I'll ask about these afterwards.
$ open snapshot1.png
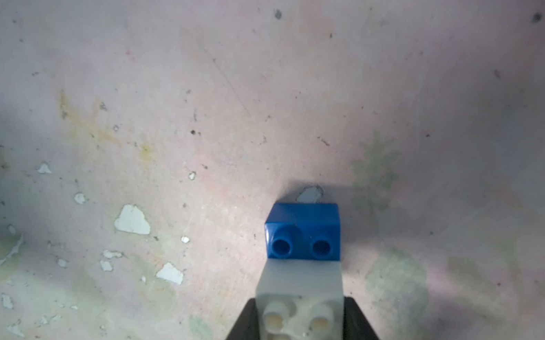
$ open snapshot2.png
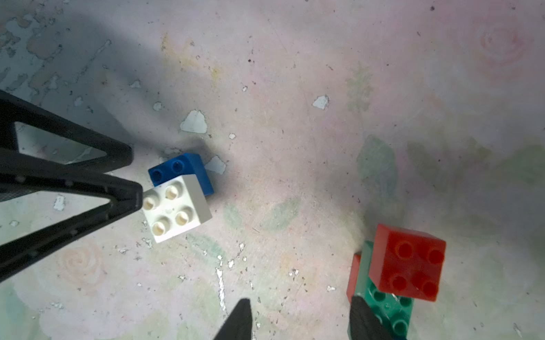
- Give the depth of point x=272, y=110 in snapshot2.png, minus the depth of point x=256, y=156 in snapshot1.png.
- 0.07 metres
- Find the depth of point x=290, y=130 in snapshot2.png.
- approximately 0.18 metres
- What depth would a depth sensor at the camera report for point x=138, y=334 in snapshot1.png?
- approximately 0.16 metres
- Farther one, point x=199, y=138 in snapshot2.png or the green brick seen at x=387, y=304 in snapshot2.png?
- point x=199, y=138 in snapshot2.png
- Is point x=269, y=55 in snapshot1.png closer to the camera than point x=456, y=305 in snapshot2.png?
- yes
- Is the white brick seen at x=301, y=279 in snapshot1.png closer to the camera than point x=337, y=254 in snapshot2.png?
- yes
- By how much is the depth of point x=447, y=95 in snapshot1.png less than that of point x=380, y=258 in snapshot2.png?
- 0.03 metres
